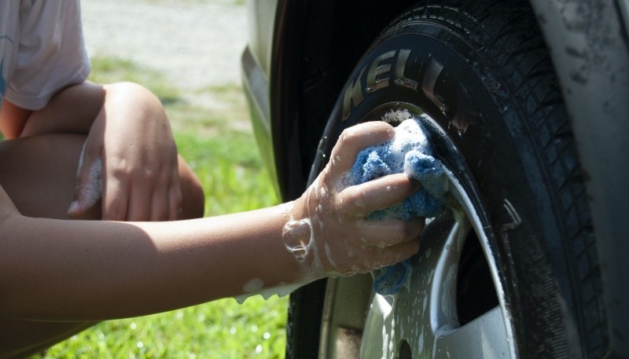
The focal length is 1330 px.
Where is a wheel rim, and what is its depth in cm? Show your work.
Location: (425, 294)
Edge pixels: (319, 356), (489, 243)
Size in pixels = sqrt((489 - 319)**2 + (356 - 243)**2) = 204 px
True size ~ 19.4 cm
Depth = focal length * true size / size in pixels = 1330 * 19.4 / 204 = 126.5 cm
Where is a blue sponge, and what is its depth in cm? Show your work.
Location: (417, 204)
Edge pixels: (395, 292), (407, 119)
Size in pixels = sqrt((407 - 395)**2 + (292 - 119)**2) = 173 px
True size ~ 16.0 cm
Depth = focal length * true size / size in pixels = 1330 * 16.0 / 173 = 123.0 cm
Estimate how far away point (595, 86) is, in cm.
101.1
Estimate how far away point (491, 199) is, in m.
1.11
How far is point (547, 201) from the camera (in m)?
1.05
